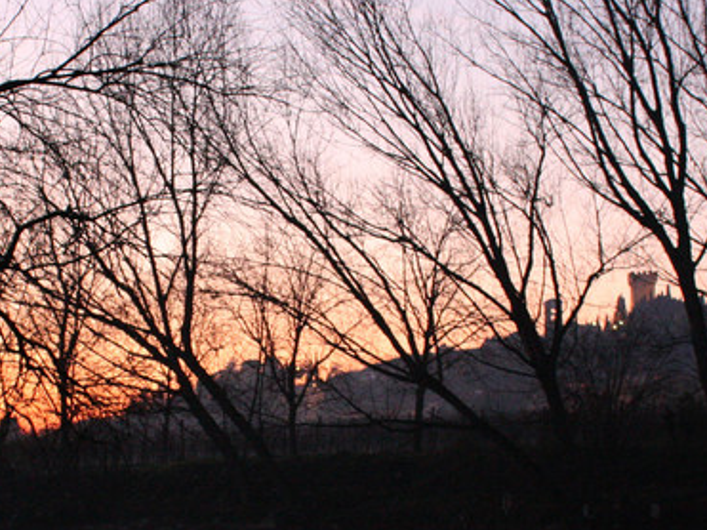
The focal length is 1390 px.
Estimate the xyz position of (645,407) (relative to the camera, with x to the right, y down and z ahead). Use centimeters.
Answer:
(582, 288, 2842)

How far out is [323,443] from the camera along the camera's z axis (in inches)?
1412

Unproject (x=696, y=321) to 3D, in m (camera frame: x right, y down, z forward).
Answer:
(5.34, 0.91, 22.37)

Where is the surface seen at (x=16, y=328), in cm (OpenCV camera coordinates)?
(-140, 26, 567)

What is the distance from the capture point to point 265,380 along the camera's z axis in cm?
4375

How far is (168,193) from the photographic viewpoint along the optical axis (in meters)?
5.42

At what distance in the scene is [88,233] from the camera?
5.80m

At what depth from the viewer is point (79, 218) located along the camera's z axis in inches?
226

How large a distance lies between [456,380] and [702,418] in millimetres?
10052

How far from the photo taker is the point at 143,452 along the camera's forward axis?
593 cm

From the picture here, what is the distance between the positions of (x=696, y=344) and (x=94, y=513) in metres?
14.3

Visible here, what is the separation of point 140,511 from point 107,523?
33.6 inches

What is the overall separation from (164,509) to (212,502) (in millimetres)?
1127

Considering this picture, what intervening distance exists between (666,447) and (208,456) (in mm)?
11785

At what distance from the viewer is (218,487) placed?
1192 inches

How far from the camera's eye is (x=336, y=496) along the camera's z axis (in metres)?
27.6

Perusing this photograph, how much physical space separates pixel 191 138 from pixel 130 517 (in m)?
24.6

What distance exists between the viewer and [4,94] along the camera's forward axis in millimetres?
5987
